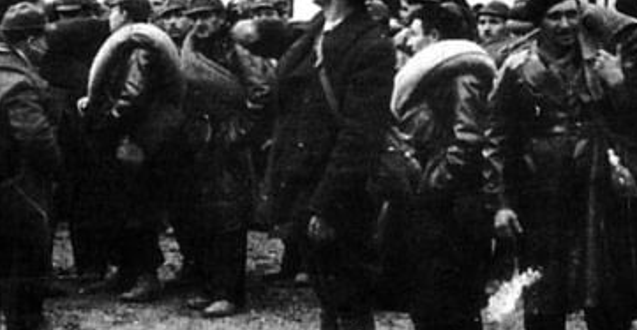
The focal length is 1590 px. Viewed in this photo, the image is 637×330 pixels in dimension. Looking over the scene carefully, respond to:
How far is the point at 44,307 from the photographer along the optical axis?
9375mm

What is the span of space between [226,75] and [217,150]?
19.1 inches

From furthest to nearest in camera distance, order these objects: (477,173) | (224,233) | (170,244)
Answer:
(170,244), (224,233), (477,173)

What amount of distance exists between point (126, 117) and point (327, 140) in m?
3.21

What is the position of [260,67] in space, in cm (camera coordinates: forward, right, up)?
(992, -36, 61)

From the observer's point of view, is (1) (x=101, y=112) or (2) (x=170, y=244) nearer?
(1) (x=101, y=112)

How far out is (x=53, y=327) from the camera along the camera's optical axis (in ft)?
28.7

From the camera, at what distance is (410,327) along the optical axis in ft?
29.7

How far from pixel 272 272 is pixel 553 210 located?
14.6 feet

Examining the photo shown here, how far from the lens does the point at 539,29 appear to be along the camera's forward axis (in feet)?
22.1

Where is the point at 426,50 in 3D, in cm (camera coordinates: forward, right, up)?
(756, 51, 55)

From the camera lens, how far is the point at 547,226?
661 centimetres

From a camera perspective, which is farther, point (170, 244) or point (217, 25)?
point (170, 244)

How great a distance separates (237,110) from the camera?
9586 mm

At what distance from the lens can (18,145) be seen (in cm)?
743

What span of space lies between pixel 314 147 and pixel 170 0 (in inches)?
174

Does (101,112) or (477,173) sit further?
(101,112)

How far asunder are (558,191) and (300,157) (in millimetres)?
1096

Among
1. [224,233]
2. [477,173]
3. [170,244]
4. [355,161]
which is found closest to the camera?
[355,161]

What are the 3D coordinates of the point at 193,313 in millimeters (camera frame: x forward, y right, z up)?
(9271, -731, -865)

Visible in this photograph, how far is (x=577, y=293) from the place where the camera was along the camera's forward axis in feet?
21.3

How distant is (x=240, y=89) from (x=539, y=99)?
11.1 ft

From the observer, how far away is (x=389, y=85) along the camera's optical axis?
245 inches
